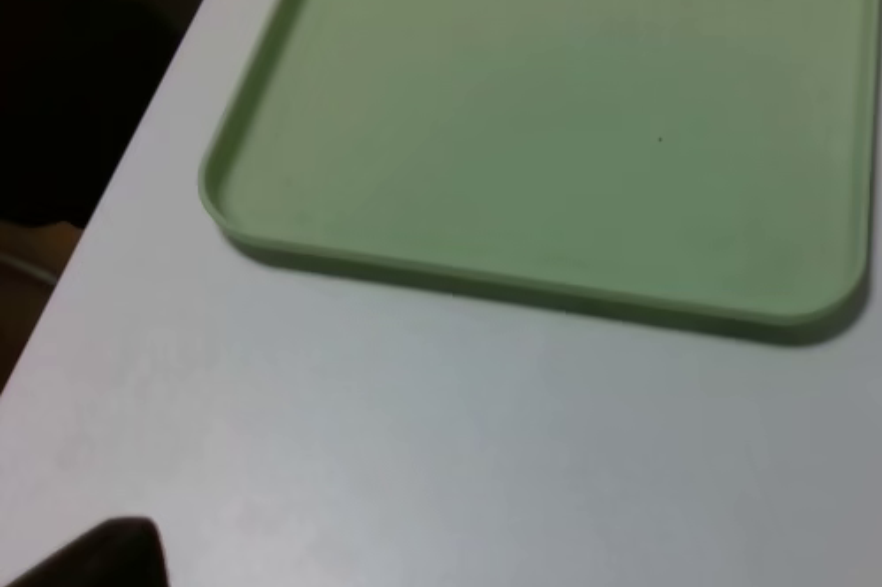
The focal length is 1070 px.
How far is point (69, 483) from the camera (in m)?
0.34
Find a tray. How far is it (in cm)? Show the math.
Position in the image: (575, 99)
Edges: (242, 82), (874, 115)
Apparent size = sqrt((874 - 242)^2 + (115 - 82)^2) = 633 px
Real size ≈ 24.1 cm
Distance from the camera = focal length * real size / apparent size = 1070 * 24.1 / 633 = 40.7 cm
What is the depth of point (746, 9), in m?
0.44
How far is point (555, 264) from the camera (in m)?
0.38
